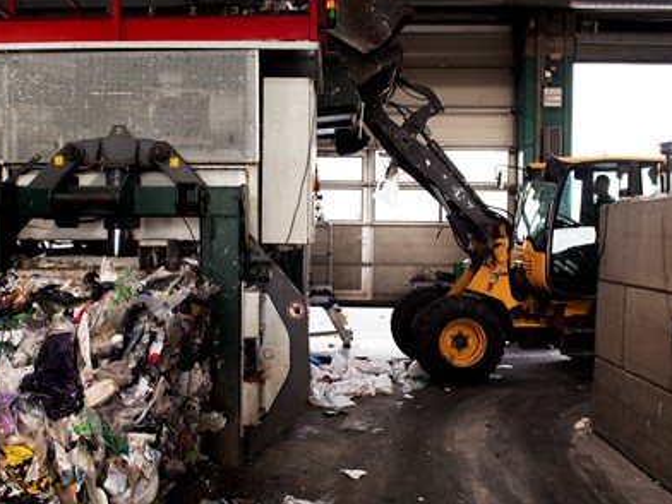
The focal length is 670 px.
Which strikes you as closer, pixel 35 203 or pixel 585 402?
pixel 35 203

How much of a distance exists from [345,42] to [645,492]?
4657 mm

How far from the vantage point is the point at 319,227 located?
12.7 m

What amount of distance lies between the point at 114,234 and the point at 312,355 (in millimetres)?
4453

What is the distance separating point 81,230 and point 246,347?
1251mm

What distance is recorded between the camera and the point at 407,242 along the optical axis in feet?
41.5

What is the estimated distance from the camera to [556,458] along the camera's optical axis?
490 centimetres

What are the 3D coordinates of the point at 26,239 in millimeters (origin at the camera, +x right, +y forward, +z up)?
(-1942, 4154, 81)

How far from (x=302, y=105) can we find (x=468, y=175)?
858 centimetres

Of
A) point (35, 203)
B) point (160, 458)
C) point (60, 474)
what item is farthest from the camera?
point (35, 203)

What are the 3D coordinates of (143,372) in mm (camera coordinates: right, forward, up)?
(-748, 2585, -469)

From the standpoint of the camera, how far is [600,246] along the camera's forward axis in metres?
5.49

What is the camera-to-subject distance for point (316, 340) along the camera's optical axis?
32.2ft

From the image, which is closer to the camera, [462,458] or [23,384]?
[23,384]

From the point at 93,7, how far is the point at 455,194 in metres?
6.31

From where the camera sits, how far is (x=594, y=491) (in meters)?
4.25

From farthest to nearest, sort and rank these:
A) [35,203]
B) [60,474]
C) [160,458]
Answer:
[35,203], [160,458], [60,474]

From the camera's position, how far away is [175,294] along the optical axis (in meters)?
3.05

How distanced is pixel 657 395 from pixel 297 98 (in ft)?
9.75

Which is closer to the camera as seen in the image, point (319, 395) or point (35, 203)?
point (35, 203)

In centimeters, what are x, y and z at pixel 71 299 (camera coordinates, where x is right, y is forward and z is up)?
(-117, 293, -21)

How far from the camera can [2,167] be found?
410 centimetres

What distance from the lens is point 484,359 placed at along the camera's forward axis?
7.00 m
